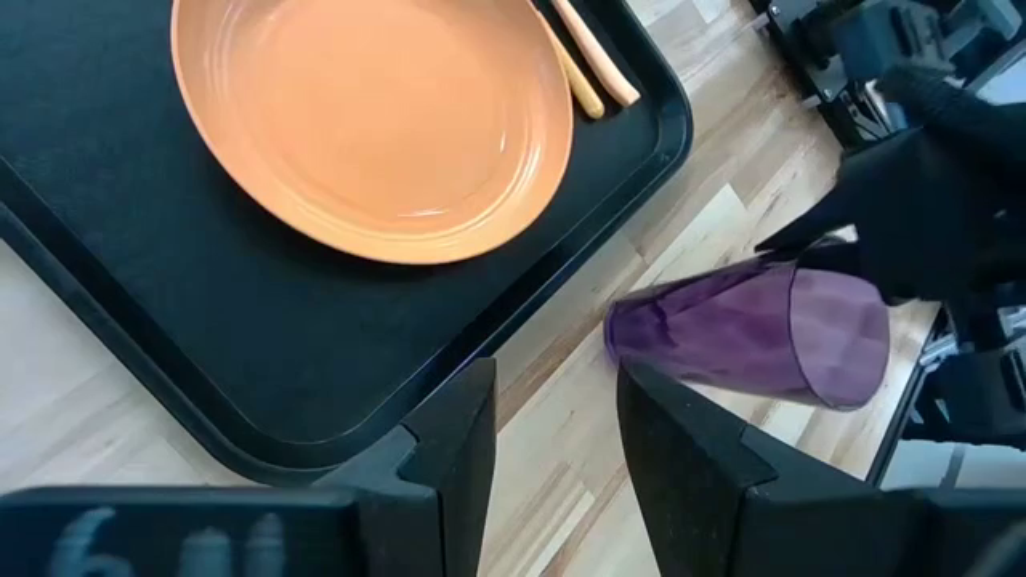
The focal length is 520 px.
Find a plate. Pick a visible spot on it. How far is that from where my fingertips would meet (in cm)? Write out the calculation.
Where the fingertips would meet: pixel (564, 384), depth: about 11.0 cm
Plate: pixel (382, 112), depth: about 34.3 cm
Ahead = object depth - fingertip depth = 34.3 - 11.0 = 23.3 cm
Right of the fingertips: about -9.9 cm
Down from the fingertips: about -13.9 cm
Total distance = sqrt(ahead^2 + right^2 + down^2) = sqrt(23.3^2 + (-9.9)^2 + (-13.9)^2) = 28.9 cm
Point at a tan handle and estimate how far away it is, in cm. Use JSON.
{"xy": [614, 80], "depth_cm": 43.6}
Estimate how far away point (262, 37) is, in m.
0.31
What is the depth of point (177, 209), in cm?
28.4
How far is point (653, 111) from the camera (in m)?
0.47
